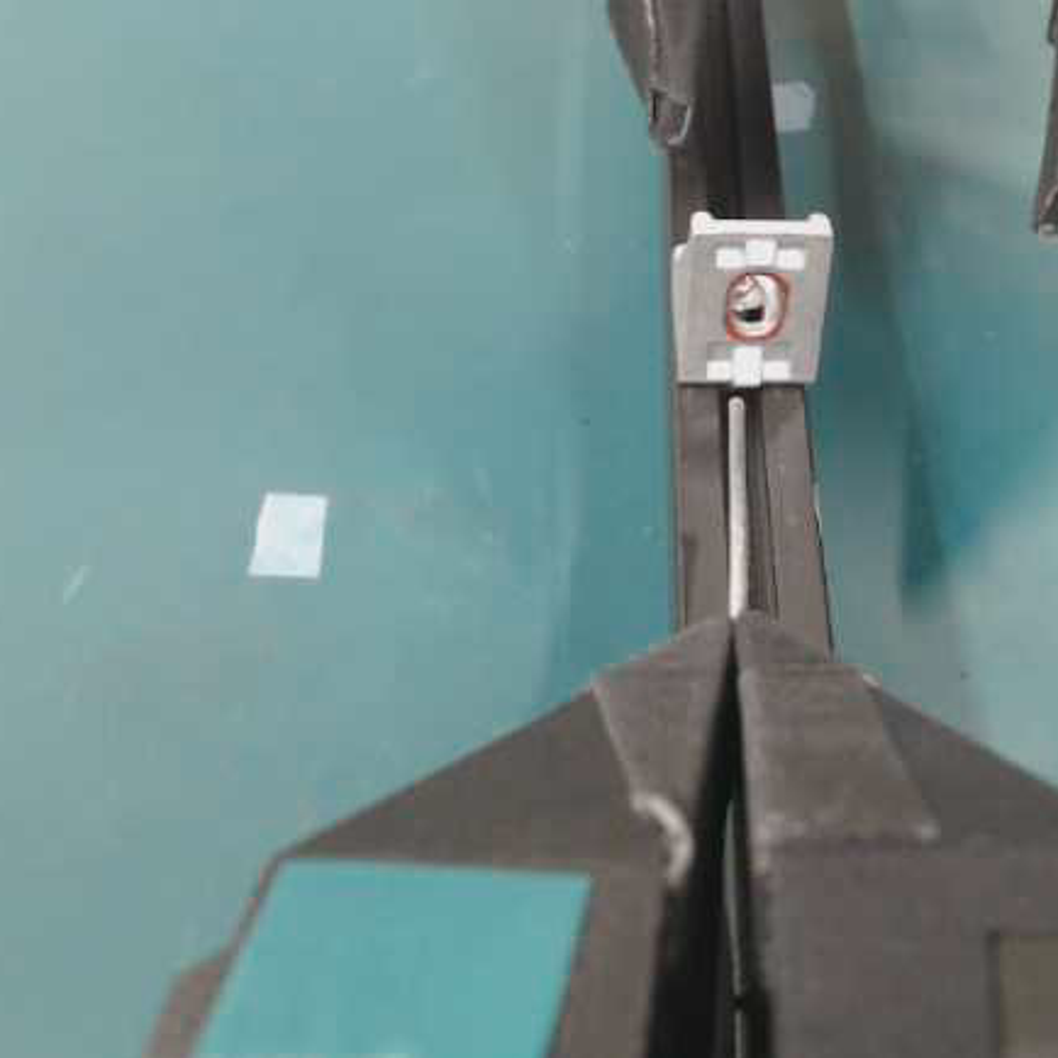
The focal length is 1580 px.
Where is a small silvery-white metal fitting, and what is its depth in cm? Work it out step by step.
Location: (752, 279)
Edges: (673, 298), (824, 302)
Size in pixels = √((824 − 673)² + (302 − 298)²) = 151 px
Actual size ≈ 2.1 cm
Depth = focal length × actual size ÷ size in pixels = 1580 × 2.1 ÷ 151 = 22.0 cm
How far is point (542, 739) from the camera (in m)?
0.11
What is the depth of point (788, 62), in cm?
36.0
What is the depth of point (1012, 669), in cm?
25.0
